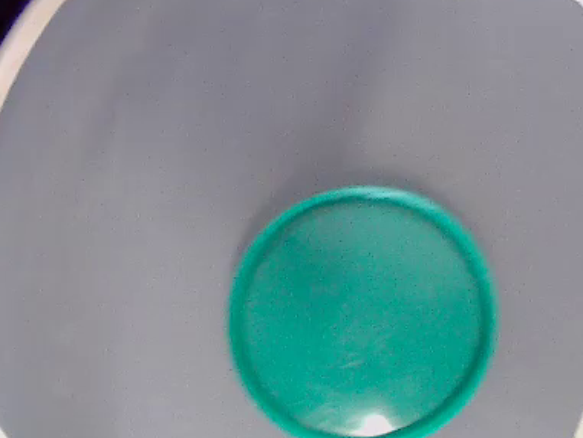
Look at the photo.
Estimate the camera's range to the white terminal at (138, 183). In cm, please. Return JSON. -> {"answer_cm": null}
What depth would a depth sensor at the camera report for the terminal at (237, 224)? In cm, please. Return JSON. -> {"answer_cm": null}
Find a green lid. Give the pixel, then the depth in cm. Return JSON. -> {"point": [360, 336], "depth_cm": 13.3}
